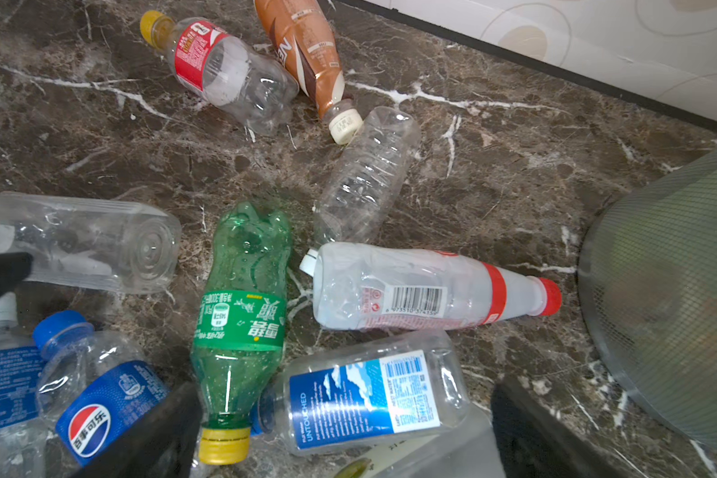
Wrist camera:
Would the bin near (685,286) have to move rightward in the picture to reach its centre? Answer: No
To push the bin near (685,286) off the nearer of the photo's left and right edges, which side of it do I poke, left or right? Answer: Left
